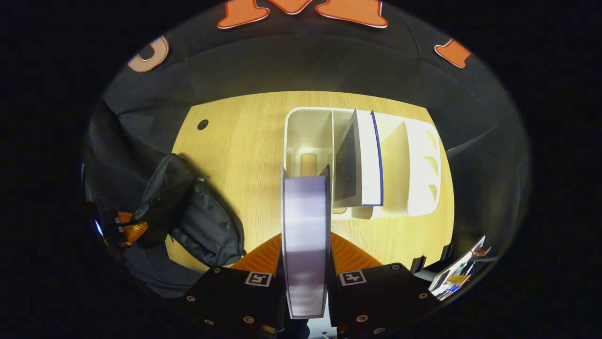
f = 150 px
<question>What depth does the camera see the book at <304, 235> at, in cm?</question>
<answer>9.7cm.</answer>
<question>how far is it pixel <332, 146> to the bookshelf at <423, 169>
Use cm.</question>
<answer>21.5cm.</answer>
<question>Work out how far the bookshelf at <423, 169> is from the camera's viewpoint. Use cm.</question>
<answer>25.1cm.</answer>
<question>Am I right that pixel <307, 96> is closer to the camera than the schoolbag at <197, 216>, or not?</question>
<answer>No.</answer>
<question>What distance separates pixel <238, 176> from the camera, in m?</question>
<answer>0.428m.</answer>
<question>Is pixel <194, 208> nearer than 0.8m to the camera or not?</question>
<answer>Yes.</answer>
